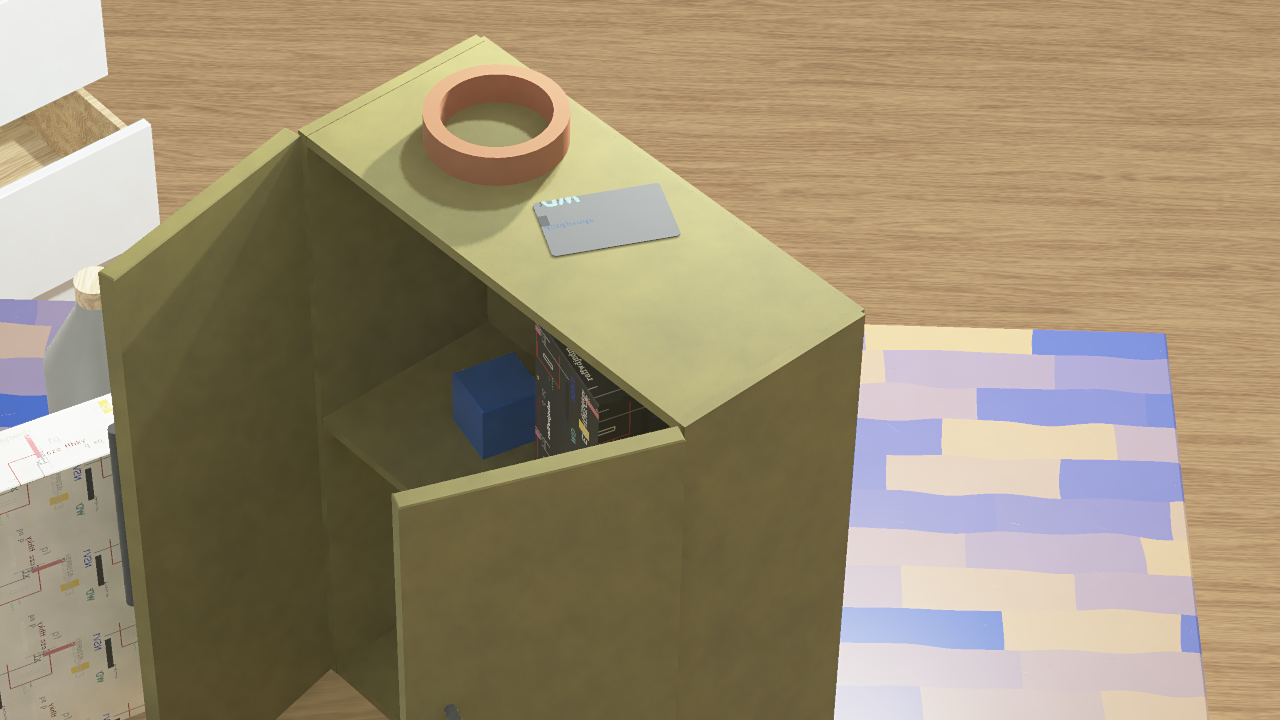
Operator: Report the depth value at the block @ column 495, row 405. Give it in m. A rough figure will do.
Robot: The scene depth at the block @ column 495, row 405 is 2.6 m.
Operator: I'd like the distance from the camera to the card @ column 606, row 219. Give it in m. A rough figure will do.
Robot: From the viewpoint of this photo, the card @ column 606, row 219 is 2.5 m away.
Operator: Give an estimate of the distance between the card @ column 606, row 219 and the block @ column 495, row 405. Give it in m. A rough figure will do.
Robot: Taking depth into account, the card @ column 606, row 219 and the block @ column 495, row 405 are 0.2 m apart.
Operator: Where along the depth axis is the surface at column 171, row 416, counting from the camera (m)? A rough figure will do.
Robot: The distance between the lens and the surface at column 171, row 416 is 2.5 m.
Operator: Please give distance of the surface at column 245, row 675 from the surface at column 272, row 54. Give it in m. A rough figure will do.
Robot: The distance from the surface at column 245, row 675 to the surface at column 272, row 54 is 2.1 m.
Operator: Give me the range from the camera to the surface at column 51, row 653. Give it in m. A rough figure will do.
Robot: Relative to the camera, the surface at column 51, row 653 sits at a depth of 2.7 m.
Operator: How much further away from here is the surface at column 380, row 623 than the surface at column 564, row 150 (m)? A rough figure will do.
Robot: With the surface at column 564, row 150 set to zero depth, the surface at column 380, row 623 sits at 0.4 m.
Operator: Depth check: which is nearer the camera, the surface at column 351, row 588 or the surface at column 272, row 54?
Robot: Measured from the camera, the closer of the surface at column 351, row 588 and the surface at column 272, row 54 is the surface at column 351, row 588.
